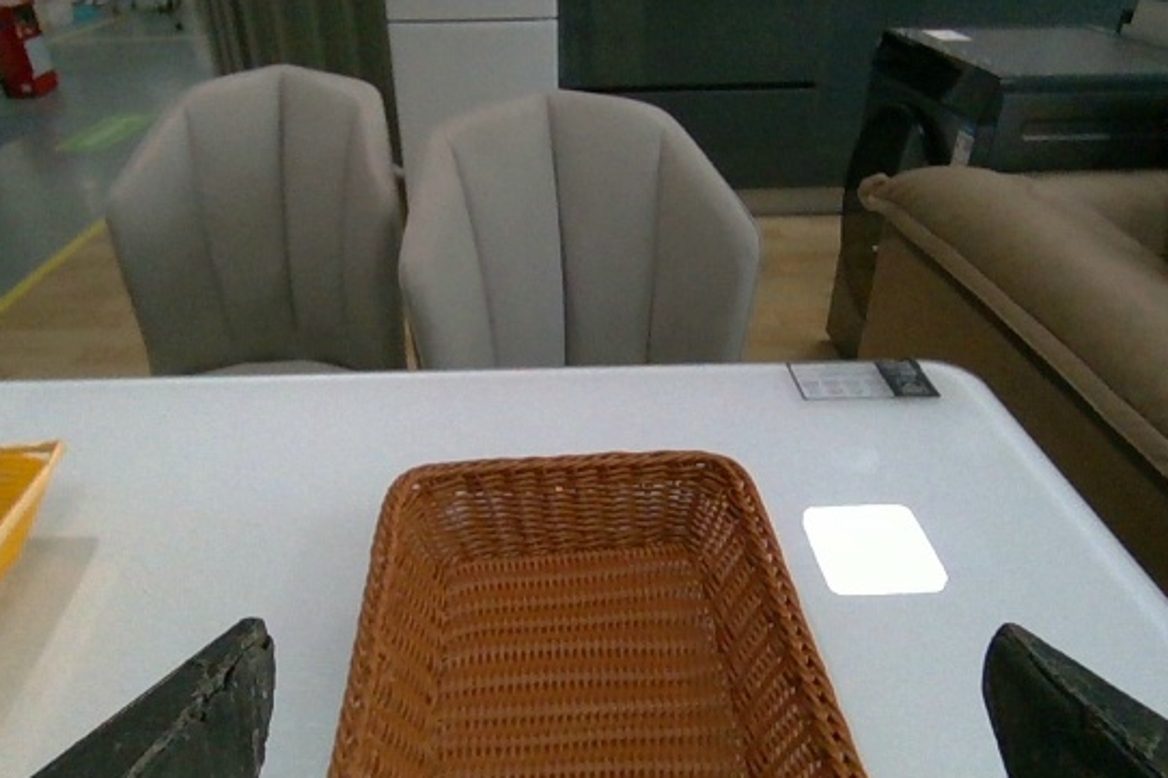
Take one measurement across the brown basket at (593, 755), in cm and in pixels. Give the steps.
Physical size ≈ 24.4 cm
Edge pixels: (343, 706), (837, 706)
Size in the image = 837 - 343 = 494 px
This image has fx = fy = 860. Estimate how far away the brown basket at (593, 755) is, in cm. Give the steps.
Depth = focal length × physical size / size in the image = 860 × 24.4 / 494 = 42.5 cm
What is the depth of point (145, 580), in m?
0.609
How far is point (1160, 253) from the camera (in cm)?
138.4
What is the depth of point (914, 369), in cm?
86.6
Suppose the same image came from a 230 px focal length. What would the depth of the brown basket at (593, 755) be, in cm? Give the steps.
Depth = focal length × physical size / size in the image = 230 × 24.4 / 494 = 11.4 cm
